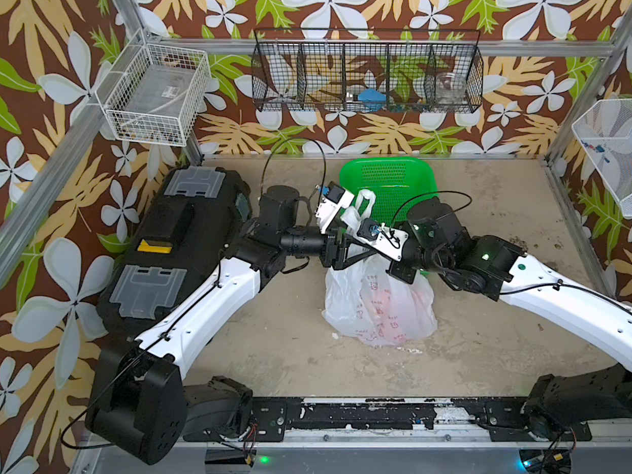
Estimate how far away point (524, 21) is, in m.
0.916
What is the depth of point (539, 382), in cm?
69.3
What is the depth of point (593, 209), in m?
1.066
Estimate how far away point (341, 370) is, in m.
0.826
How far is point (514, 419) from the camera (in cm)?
75.5
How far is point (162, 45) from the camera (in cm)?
92.5
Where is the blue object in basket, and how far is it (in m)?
(372, 98), 0.968 m
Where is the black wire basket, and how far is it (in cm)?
(332, 70), 100.1 cm
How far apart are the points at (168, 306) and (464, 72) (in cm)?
88.7
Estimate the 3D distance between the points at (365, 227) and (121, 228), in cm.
61.7
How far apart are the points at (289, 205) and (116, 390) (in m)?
0.331
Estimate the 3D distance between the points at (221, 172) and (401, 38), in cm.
57.2
